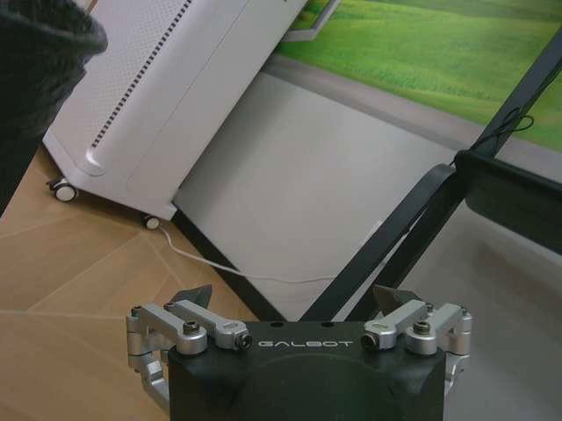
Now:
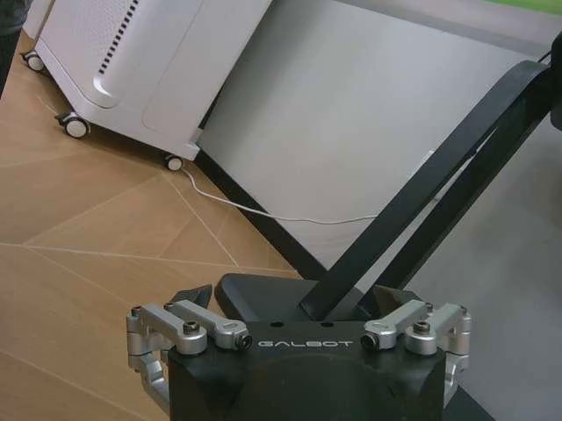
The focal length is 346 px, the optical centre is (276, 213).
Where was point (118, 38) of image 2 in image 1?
[112, 118]
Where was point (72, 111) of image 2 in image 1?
[63, 178]
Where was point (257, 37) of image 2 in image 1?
[233, 111]
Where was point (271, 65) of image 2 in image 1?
[244, 136]
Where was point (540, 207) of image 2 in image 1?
[464, 273]
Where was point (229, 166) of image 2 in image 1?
[203, 224]
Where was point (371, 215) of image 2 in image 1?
[329, 275]
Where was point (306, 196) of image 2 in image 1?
[273, 256]
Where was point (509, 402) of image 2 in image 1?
out of view
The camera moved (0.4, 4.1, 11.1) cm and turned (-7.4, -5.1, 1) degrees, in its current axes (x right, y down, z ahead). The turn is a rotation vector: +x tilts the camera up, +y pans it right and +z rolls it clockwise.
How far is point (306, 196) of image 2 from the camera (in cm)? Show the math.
Same point in image 1: (273, 256)
Lens distortion: small
Without the rotation = (273, 256) rotated by (7.4, 5.1, -1) degrees = (304, 211)
Disparity in y = 211 - 196 = 15 px
Pixels from centre = 211 - 213 = -2 px
Depth = (focal length * move down - pixels from centre * move ahead) / disparity = (346 * 4.1 - (-2) * 11.1) / 15 = (1418.6 - (-22.2)) / 15 = 1440.8 / 15 = 96.1 cm
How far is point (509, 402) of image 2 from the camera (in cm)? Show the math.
Same point in image 1: out of view, so can't triangulate
Estimated depth ~ 61.8 cm
